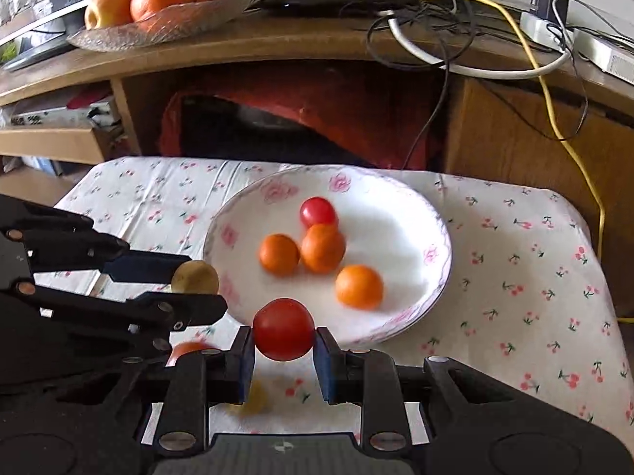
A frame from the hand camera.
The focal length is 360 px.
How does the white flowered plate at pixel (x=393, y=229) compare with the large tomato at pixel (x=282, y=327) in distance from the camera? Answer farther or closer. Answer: farther
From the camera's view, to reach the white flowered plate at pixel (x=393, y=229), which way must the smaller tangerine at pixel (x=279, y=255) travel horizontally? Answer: right
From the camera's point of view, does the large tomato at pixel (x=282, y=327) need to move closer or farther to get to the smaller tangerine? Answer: farther
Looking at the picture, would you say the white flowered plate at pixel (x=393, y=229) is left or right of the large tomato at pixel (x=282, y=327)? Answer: right
